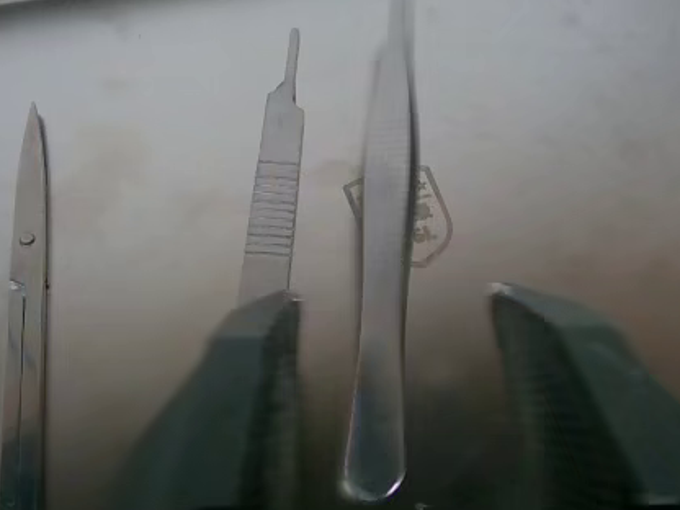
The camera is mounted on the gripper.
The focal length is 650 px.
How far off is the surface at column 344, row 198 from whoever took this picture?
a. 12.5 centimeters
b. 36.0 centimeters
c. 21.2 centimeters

a

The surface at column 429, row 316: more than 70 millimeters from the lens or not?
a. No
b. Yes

b

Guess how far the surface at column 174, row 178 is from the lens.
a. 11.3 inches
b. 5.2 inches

b

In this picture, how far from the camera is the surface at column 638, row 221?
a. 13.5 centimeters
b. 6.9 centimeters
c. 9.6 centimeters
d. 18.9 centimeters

a

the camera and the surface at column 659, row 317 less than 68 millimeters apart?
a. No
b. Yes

a

